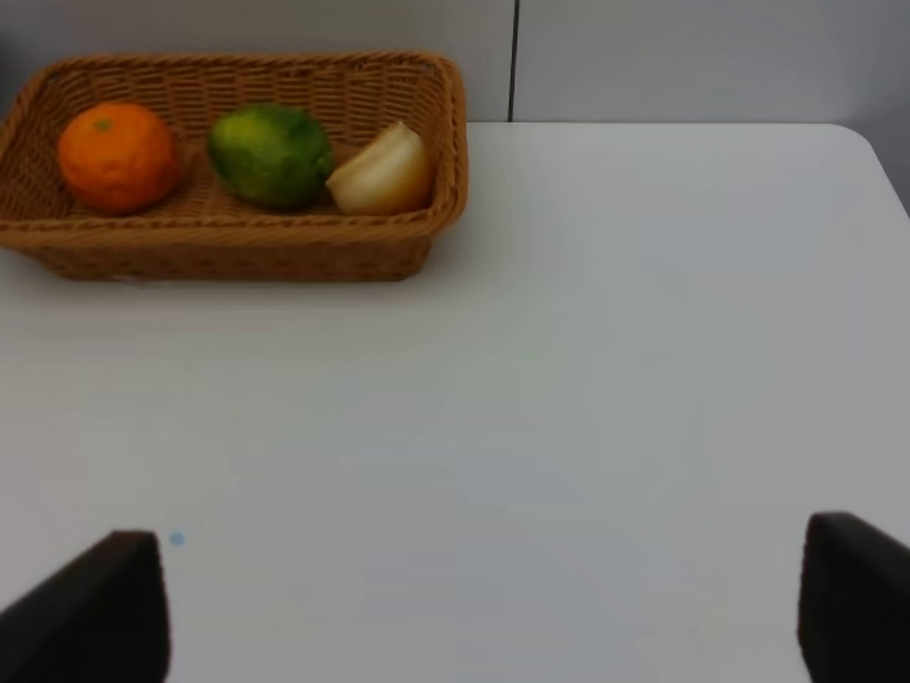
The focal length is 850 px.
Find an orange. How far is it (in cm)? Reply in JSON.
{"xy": [118, 160], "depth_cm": 53.4}
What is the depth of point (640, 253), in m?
0.571
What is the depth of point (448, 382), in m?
0.490
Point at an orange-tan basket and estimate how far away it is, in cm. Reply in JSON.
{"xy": [204, 235], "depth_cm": 48.2}
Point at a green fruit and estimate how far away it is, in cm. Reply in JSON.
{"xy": [270, 152], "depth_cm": 53.4}
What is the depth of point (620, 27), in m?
0.625
